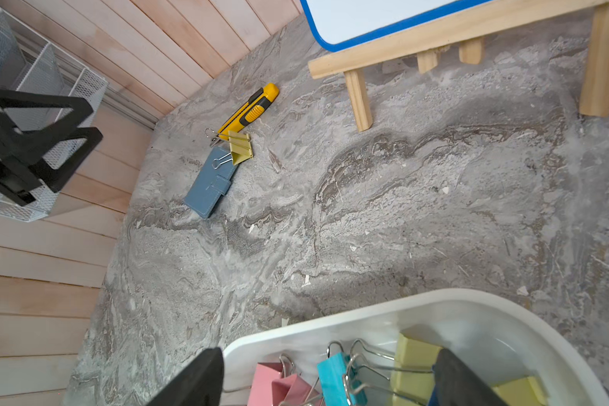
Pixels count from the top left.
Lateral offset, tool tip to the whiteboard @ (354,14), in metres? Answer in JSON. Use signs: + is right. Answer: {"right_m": 0.019}
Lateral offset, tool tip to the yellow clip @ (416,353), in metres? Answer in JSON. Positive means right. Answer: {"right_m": 0.059}
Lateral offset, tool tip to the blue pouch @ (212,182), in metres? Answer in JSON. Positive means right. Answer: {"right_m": -0.189}
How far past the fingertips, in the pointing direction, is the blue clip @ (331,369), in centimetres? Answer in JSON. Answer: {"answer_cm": 6.2}
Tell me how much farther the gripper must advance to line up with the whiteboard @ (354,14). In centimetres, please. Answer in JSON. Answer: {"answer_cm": 18.8}
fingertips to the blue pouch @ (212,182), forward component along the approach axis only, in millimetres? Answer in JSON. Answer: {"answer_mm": 332}
